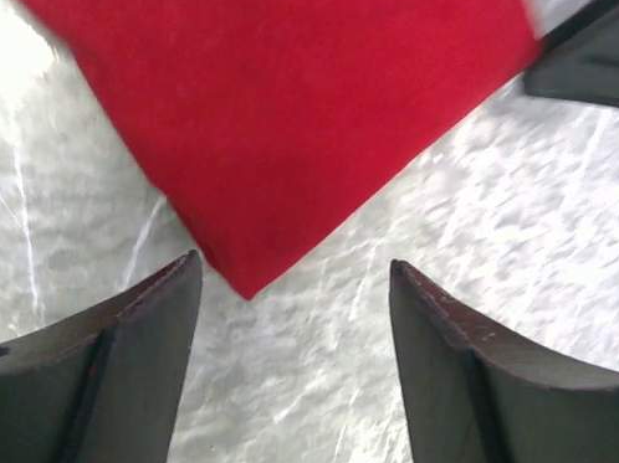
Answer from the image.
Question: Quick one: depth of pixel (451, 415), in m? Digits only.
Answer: 0.084

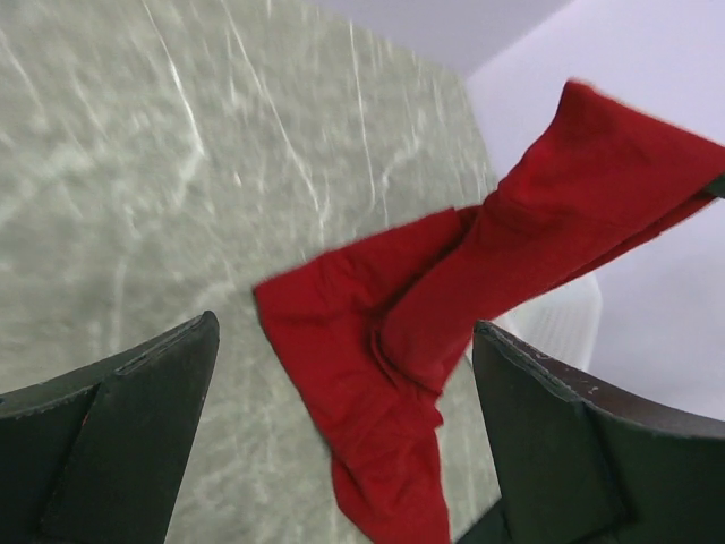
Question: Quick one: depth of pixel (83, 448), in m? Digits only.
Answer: 0.079

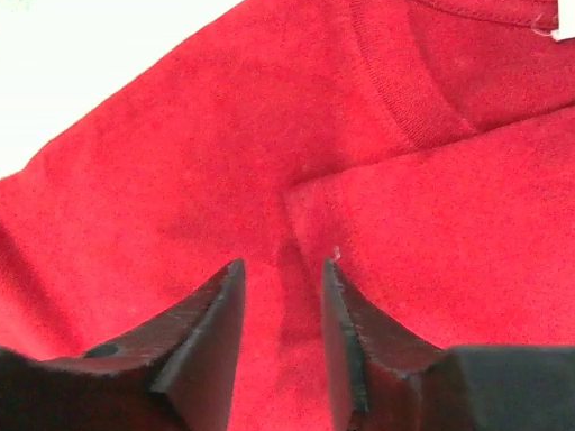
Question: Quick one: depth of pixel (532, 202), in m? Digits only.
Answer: 0.169

